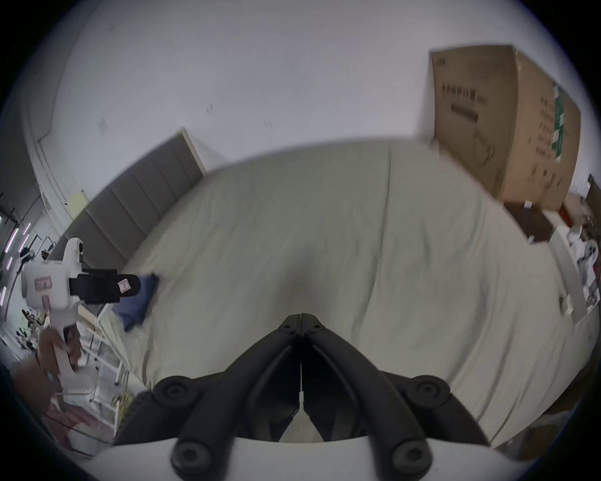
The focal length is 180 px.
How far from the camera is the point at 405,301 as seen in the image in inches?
10.43

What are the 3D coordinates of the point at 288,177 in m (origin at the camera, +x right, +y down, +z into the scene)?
(-0.046, -0.248, 0.685)

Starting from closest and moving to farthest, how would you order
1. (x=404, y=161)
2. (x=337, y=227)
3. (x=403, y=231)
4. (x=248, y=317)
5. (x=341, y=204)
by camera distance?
(x=248, y=317), (x=403, y=231), (x=337, y=227), (x=341, y=204), (x=404, y=161)

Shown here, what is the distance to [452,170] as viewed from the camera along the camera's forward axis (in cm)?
49.0

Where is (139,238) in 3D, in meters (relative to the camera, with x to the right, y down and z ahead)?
(-0.827, -0.012, 0.700)

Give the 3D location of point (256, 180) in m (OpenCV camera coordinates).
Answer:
(-0.194, -0.262, 0.752)

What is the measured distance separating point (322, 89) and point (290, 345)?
1031mm

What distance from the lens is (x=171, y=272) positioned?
1.545ft

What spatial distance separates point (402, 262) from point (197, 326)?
44.1cm

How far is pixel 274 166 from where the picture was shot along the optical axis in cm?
81.5

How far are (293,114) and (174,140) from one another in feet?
2.529

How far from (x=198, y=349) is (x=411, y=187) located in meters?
0.679

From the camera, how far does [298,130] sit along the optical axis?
899 millimetres

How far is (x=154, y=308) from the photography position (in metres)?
0.383

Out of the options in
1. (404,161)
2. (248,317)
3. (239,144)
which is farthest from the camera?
(239,144)

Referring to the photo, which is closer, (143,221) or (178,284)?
(178,284)

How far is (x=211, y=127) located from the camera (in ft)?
3.057

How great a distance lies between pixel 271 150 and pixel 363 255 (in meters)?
0.926

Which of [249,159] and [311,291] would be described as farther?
[249,159]

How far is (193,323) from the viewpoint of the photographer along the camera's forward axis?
32.9 cm

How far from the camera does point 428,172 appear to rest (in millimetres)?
506

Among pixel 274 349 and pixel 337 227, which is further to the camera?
pixel 337 227

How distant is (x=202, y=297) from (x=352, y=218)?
0.406 metres
